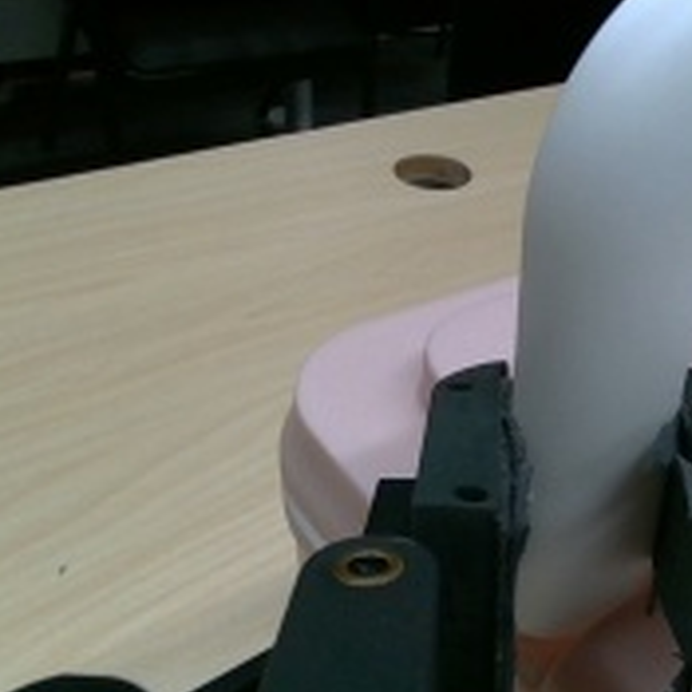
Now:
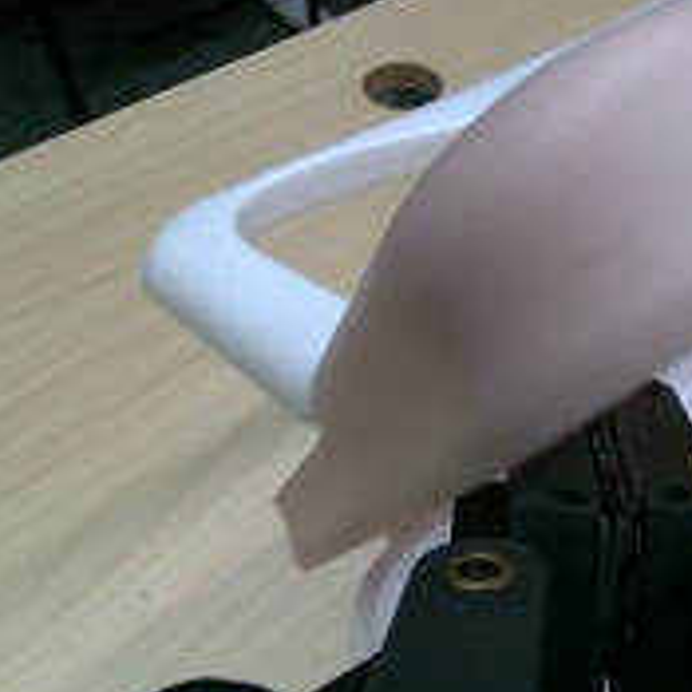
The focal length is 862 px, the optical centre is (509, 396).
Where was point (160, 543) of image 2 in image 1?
[94, 522]
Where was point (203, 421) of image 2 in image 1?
[171, 416]
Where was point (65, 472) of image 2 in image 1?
[12, 443]
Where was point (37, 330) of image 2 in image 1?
[23, 318]
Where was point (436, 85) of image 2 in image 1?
[466, 176]
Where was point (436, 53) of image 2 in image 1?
[468, 152]
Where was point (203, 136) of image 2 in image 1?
[232, 187]
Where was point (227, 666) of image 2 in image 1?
[136, 654]
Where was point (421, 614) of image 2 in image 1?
on the gripper
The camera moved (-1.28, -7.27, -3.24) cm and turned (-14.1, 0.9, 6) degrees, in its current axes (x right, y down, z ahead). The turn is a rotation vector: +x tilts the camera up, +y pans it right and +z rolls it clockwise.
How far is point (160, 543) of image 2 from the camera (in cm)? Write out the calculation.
In image 1: (94, 522)
Lens distortion: small
With the camera's turn undone = (94, 522) rotated by (14.1, -0.9, -6) degrees = (86, 353)
Disparity in y = 353 − 543 = -190 px
Pixels from centre = 353 − 396 = -43 px
Depth = (focal length × move down − pixels from centre × move ahead) / disparity = (862 × (-7.27) − (-43) × (-3.24)) / (-190) = (-6266.74 − 139.32) / (-190) = -6406.06 / (-190) = 33.7 cm
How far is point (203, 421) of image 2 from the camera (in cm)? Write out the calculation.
In image 1: (171, 416)
Lens distortion: small
With the camera's turn undone = (171, 416) rotated by (14.1, -0.9, -6) degrees = (141, 238)
Disparity in y = 238 − 421 = -183 px
Pixels from centre = 238 − 396 = -158 px
Depth = (focal length × move down − pixels from centre × move ahead) / disparity = (862 × (-7.27) − (-158) × (-3.24)) / (-183) = (-6266.74 − 511.92) / (-183) = -6778.66 / (-183) = 37.0 cm
